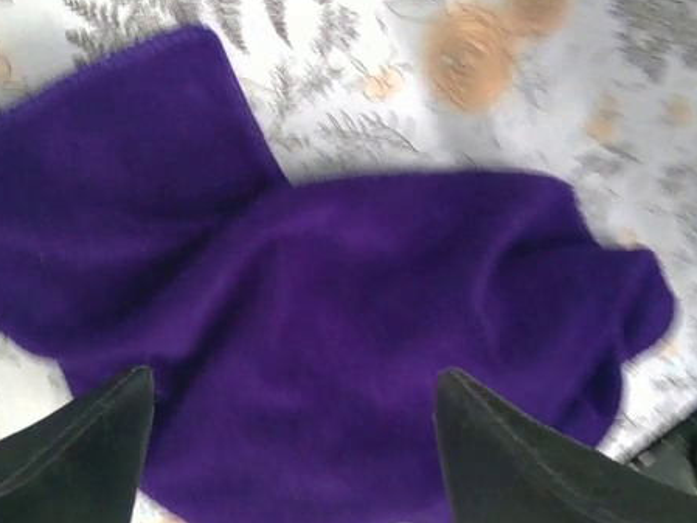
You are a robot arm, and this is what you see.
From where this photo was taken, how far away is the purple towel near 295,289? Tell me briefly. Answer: Somewhere near 258 mm.
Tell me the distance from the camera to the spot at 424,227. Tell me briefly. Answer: Depth: 277 mm.
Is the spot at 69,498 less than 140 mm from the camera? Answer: yes
